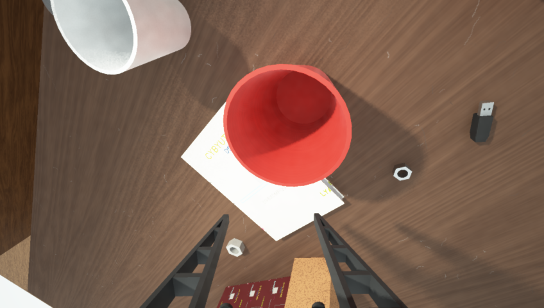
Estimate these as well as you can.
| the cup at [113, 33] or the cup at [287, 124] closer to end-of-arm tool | the cup at [287, 124] |
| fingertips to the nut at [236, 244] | left by 2.3 inches, down by 6.0 inches and forward by 6.7 inches |
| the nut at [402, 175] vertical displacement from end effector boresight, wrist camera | up by 0.1 inches |
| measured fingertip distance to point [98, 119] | 12.8 inches |
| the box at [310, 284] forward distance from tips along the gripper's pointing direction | 4.2 inches |
